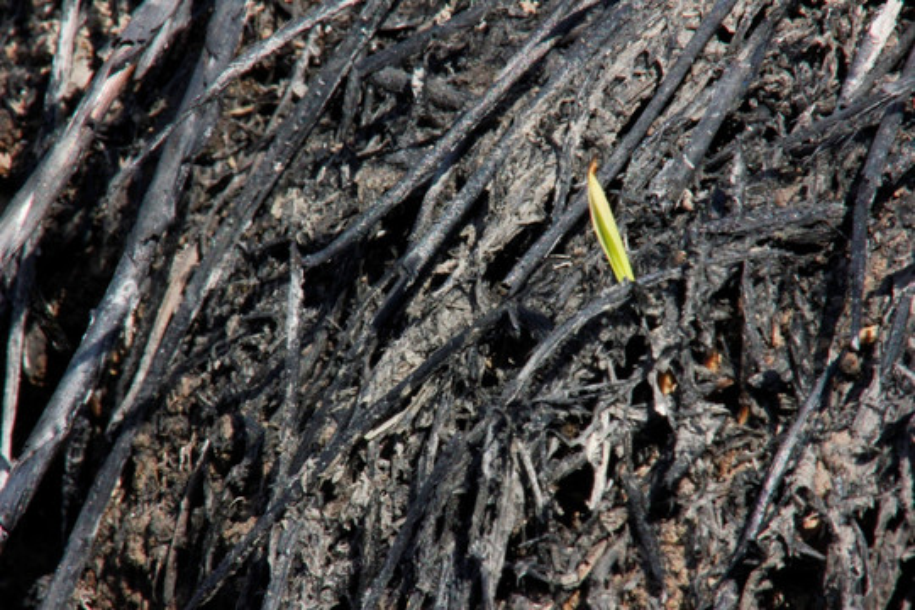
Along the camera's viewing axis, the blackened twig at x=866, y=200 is 0.291 m out.
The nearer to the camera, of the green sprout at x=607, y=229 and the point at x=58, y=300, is the green sprout at x=607, y=229.
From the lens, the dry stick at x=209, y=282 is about 0.330 m away.
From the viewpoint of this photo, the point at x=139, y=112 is 0.368 m away.
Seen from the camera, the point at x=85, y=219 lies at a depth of 0.374 m.
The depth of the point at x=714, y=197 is 0.302 m.
